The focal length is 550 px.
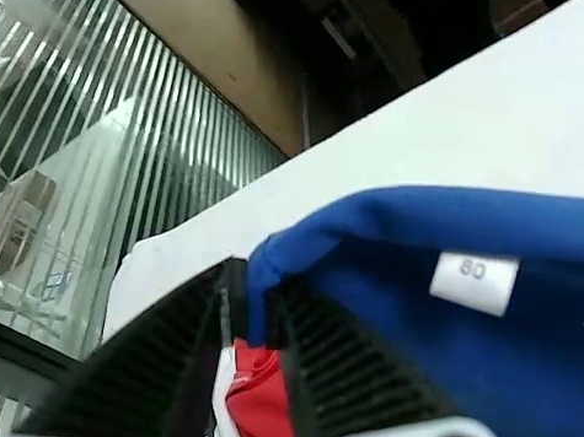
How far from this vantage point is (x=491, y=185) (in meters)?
0.461

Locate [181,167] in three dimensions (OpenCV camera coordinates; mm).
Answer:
(-223, -103, 1110)

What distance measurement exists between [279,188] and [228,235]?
80 millimetres

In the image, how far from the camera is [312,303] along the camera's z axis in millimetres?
115

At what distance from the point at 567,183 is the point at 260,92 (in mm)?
1129

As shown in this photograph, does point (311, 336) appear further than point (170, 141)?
No

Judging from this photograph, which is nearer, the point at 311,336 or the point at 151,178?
the point at 311,336

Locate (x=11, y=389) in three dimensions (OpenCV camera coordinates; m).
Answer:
(-0.314, 0.192, 0.628)

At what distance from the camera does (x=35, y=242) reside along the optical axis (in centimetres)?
75.9

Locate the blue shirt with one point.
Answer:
[477, 305]

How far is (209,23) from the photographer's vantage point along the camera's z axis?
1388mm

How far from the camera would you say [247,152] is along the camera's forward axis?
1354mm

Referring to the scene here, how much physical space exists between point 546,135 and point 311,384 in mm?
427

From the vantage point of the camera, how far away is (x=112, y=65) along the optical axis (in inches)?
42.46

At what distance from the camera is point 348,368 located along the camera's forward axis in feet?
0.313

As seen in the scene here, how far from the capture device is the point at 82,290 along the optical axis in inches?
31.14

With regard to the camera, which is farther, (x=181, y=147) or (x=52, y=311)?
(x=181, y=147)

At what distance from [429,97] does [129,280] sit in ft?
1.396
